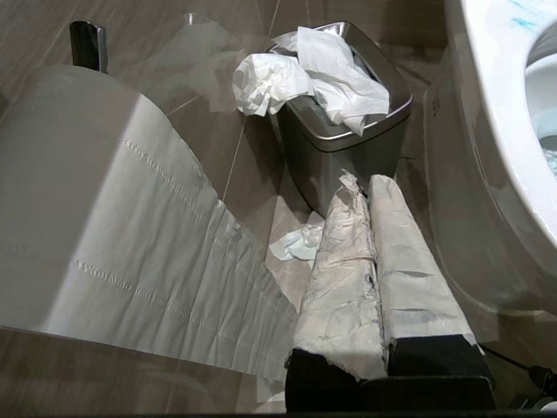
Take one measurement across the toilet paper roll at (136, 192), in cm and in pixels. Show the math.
True size ≈ 9.4 cm
Edge pixels: (107, 344), (154, 104)
Size in the image = √((154 - 107)² + (344 - 104)²) = 245 px
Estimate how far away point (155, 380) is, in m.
0.368
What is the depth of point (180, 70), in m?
0.354
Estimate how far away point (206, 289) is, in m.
0.226
